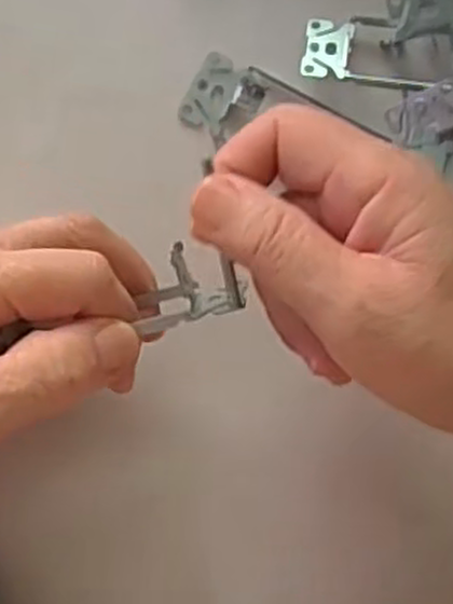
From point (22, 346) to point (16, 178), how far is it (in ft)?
0.385

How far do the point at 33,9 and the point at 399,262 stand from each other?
207mm

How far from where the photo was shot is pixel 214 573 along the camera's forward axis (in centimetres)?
34.7

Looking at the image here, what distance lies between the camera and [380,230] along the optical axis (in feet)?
0.838

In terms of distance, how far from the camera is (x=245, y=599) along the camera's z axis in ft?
1.134

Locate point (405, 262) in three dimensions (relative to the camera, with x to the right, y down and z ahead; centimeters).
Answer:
(5.3, -1.2, 24.9)

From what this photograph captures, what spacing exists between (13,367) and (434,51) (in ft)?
0.764

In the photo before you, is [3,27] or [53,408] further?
[3,27]

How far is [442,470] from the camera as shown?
1.129 feet

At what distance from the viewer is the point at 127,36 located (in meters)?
0.357

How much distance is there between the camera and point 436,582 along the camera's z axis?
1.144 feet

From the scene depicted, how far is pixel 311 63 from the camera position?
0.351 metres

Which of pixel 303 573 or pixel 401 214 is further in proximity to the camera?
pixel 303 573

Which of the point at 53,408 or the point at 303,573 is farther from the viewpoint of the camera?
the point at 303,573

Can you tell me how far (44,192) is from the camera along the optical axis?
1.158 feet

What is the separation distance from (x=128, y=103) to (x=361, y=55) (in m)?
0.106

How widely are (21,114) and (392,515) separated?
0.229 m

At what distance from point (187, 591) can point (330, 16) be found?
0.825 ft

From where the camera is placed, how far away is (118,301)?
0.280 meters

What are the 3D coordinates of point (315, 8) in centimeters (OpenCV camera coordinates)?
(3.9, -13.0, 36.2)

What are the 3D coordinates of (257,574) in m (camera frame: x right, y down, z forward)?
(0.013, 0.111, 0.347)
